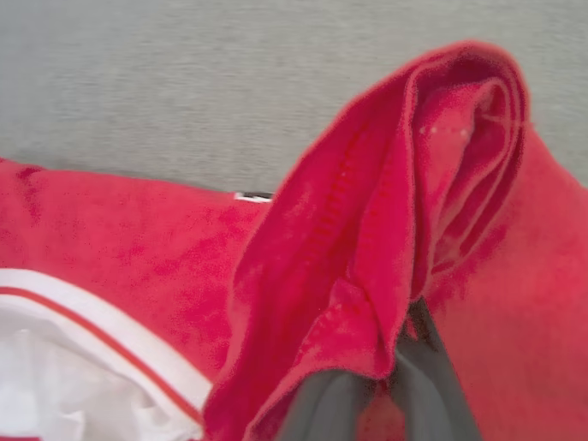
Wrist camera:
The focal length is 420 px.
The point at (104, 439) and the white sleeve at (27, 390) are 4 centimeters apart.
The 3D distance between the point at (307, 93) and the point at (335, 13) comes to 6 centimeters.
Measured from the camera, the white sleeve at (27, 390) is 20 centimeters away.
A string stretched from the point at (109, 426) to the point at (90, 26) would measure 24 centimeters.
Between the point at (104, 439) and the point at (307, 93), the one that lies farther from the camera is the point at (307, 93).
Looking at the point at (335, 13) and the point at (90, 26), the one further back is the point at (90, 26).
The point at (122, 222) lies at a distance from the point at (308, 128) of about 10 centimeters.
Along the camera's viewing axis, the point at (308, 128) is 22 centimeters out.
